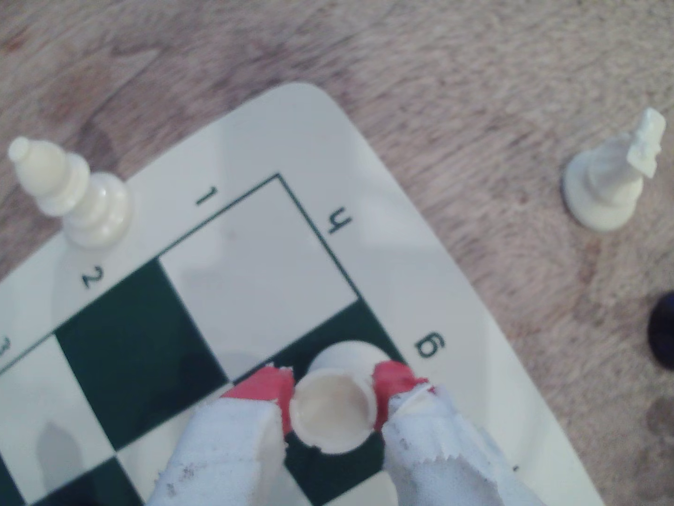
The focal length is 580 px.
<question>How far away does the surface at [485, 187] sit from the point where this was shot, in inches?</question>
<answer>about 5.6 in</answer>
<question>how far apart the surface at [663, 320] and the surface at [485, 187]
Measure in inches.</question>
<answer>about 2.4 in</answer>
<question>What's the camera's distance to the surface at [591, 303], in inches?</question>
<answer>about 5.2 in</answer>
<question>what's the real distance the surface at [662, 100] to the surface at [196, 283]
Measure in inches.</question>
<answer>about 5.8 in</answer>
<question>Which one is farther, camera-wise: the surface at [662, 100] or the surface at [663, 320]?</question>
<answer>the surface at [662, 100]</answer>
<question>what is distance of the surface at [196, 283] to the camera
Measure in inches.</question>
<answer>about 5.5 in</answer>
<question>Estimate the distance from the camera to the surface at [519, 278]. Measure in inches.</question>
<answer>about 5.3 in</answer>
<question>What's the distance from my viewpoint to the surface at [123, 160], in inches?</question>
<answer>about 5.9 in</answer>
